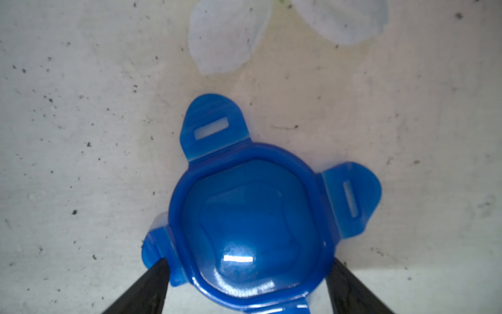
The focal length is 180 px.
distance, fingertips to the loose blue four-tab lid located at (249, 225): 1 in
